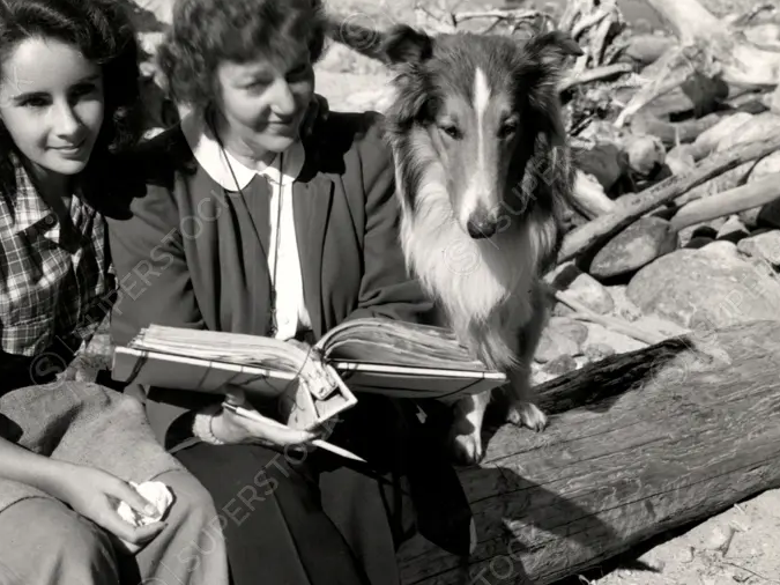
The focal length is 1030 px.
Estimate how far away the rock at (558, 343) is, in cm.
535.9
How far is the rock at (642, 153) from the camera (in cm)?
661.7
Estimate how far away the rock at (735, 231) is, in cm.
608.6
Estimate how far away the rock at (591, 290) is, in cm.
573.0
